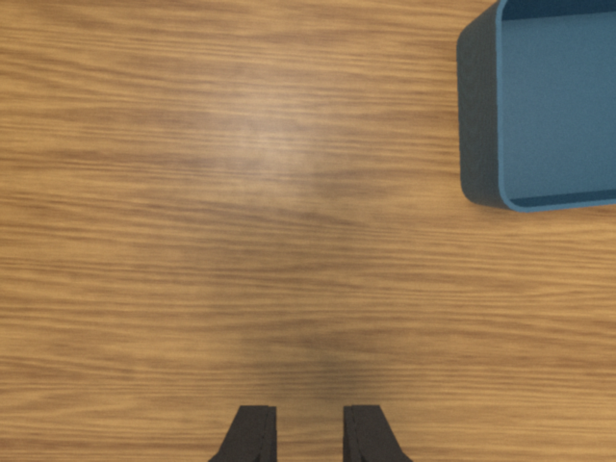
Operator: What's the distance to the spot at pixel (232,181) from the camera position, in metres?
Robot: Roughly 0.197 metres.
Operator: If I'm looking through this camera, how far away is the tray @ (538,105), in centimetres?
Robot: Roughly 19.4 centimetres from the viewpoint.
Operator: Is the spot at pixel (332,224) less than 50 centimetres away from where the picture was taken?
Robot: Yes.
